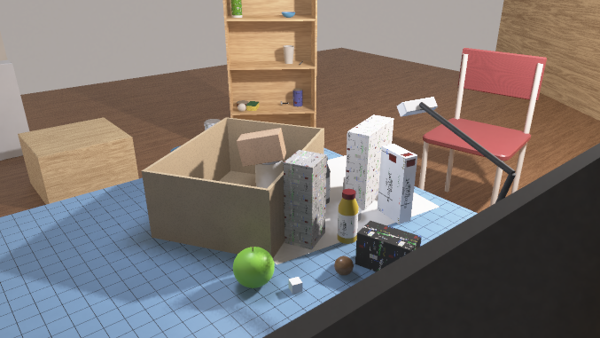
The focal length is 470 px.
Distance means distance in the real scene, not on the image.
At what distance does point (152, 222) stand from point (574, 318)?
863 mm

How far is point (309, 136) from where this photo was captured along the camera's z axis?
1.316 meters

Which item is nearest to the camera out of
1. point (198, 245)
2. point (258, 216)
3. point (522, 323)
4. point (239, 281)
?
point (522, 323)

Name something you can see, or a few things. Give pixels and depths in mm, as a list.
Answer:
- box (383,245): 950 mm
- ball (344,265): 953 mm

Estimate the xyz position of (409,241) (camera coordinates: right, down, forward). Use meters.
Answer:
(0.222, 0.147, 0.945)

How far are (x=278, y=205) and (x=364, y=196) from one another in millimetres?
283

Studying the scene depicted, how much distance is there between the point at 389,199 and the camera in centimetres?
117.2

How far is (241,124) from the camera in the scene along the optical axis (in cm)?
137.3

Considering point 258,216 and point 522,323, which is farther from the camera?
point 258,216

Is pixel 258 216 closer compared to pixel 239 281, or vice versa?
pixel 239 281

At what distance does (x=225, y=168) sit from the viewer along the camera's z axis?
4.639 ft

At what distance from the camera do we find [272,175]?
1.265m

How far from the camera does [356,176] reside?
120.0 cm

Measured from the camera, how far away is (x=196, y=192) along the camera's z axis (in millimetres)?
1018

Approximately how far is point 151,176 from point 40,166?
5.887 ft

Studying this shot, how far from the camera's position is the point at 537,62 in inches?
90.19

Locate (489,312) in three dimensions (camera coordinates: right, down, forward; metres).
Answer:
(0.201, 0.152, 0.494)

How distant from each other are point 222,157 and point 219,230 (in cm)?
39.1
